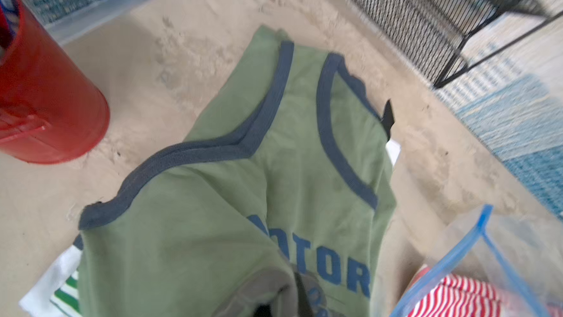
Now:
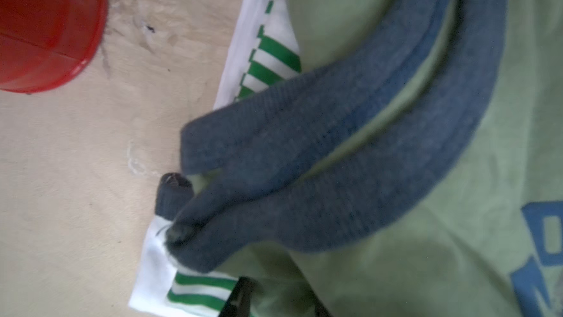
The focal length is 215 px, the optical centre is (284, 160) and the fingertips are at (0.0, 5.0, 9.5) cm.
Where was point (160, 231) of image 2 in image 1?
[69, 257]
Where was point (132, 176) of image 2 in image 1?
[65, 222]
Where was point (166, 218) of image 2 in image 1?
[78, 248]
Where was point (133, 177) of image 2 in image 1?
[65, 222]
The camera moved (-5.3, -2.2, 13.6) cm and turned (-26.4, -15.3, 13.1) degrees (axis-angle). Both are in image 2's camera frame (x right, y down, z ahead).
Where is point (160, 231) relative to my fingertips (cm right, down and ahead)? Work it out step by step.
Same point in image 1: (69, 257)
Lens distortion: small
Without the rotation = (69, 257) rotated by (26.4, 15.3, -13.1) degrees = (186, 173)
Shift in y = 173 − 231 = -58 px
Pixels from centre = 173 − 160 = 13 px
Depth = (focal length × move down − pixels from centre × move ahead) / shift = (215 × (-2.2) − 13 × 13.6) / (-58) = (-473 − 176.8) / (-58) = -649.8 / (-58) = 11.2 cm
Right of the camera ≈ -6.4 cm
Down from the camera ≈ 3.5 cm
Offset = (right, down, depth) − fingertips = (-6.4, 3.5, 11.2) − (0.0, 5.0, 9.5) = (-6.4, -1.5, 1.7) cm
If I closed now, would that point be between the fingertips? no
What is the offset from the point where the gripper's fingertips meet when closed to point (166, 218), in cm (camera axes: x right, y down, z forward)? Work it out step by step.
Same point in image 1: (78, 248)
Lens distortion: small, but non-square pixels can throw off triangulation
Depth by eye ≈ 11.1 cm
Right of the camera ≈ -6.1 cm
Down from the camera ≈ 2.8 cm
Offset = (right, down, depth) − fingertips = (-6.1, 2.8, 11.1) − (0.0, 5.0, 9.5) = (-6.1, -2.2, 1.6) cm
If I closed now, would that point be between the fingertips? no
